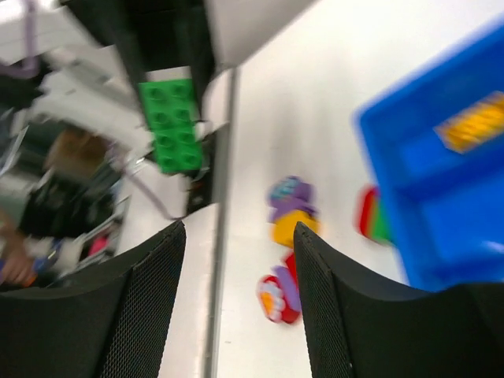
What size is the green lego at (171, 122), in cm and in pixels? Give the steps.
True span ≈ 6.3 cm
Opposite edges: (165, 81), (179, 171)
Span in pixels = sqrt((179 - 165)^2 + (171 - 81)^2) = 91 px
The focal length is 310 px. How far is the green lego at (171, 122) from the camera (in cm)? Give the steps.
Distance from the camera = focal length * true span / span in pixels = 310 * 6.3 / 91 = 21.5 cm
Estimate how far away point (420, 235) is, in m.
0.286
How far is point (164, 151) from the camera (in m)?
0.220
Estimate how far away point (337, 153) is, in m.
0.447
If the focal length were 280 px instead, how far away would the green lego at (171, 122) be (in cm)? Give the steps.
Distance from the camera = focal length * true span / span in pixels = 280 * 6.3 / 91 = 19.4 cm
